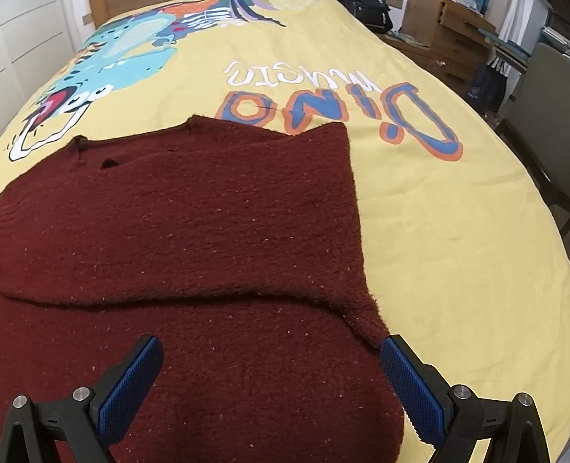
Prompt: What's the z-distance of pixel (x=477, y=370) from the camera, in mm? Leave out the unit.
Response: 153

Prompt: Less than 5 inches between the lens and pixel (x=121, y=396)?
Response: Yes

